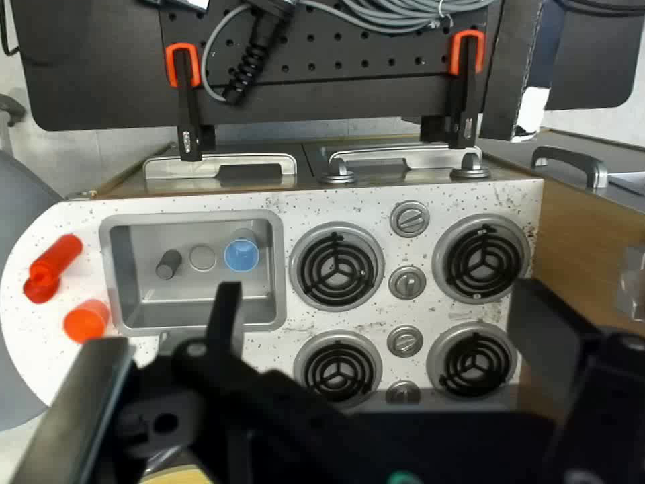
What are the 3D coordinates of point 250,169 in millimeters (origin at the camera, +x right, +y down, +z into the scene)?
(-114, -114, 767)

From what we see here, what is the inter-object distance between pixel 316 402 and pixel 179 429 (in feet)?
0.14

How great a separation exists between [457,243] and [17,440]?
4.440ft

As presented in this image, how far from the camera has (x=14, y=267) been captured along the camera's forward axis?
0.67m

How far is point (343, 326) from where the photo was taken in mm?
714

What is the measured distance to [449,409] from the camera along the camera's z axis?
0.77 m

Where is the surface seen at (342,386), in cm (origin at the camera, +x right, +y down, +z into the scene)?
(3.0, 21.6, 73.9)

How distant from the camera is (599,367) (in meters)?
0.10

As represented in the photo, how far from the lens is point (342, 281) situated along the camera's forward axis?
68.8cm

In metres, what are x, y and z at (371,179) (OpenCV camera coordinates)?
(0.068, -0.087, 0.696)

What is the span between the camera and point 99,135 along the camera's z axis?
114.7 centimetres

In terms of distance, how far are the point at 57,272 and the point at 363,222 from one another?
0.40 m

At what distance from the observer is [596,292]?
1.882 ft

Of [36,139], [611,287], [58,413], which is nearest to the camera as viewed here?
[58,413]

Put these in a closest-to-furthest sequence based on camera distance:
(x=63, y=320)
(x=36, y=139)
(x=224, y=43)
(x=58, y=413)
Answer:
(x=58, y=413) < (x=224, y=43) < (x=63, y=320) < (x=36, y=139)

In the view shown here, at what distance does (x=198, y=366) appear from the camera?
0.11m

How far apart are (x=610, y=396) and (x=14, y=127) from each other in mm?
1322

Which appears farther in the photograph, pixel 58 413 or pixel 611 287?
pixel 611 287

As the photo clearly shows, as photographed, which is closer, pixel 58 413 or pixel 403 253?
pixel 58 413

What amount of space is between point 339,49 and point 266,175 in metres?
0.33

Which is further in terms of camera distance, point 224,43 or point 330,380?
point 330,380

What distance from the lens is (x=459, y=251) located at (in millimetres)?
690

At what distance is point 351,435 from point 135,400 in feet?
0.17
